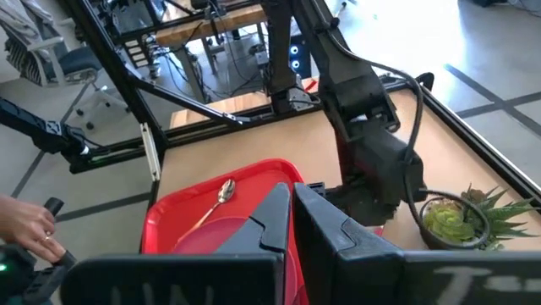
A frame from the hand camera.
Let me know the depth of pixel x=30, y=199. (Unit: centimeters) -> Maybe 234.1 cm.
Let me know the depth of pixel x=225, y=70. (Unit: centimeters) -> Maybe 295.3 cm.
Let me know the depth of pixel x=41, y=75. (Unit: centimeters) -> Maybe 277.5 cm.
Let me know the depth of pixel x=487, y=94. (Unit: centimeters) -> Maybe 210.6 cm.
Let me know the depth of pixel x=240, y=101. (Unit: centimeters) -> Maybe 93.5 cm.
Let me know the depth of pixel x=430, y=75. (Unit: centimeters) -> Maybe 78.3 cm.
